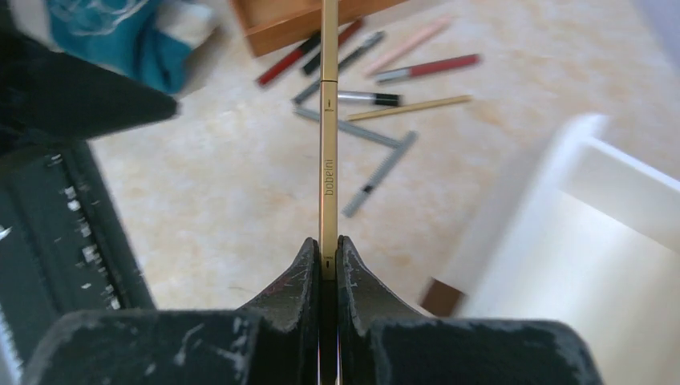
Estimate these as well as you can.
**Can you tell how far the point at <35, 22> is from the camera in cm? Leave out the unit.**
43.4

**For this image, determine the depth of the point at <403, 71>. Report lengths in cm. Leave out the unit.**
41.8

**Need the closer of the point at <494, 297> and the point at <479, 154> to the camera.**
point at <494, 297>

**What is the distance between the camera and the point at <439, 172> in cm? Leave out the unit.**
41.6

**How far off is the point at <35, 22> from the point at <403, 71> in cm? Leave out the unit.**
46.7

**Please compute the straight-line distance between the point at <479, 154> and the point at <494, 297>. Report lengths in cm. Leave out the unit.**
27.6

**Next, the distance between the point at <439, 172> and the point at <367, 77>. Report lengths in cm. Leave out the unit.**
14.7

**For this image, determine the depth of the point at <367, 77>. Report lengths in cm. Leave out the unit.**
42.8

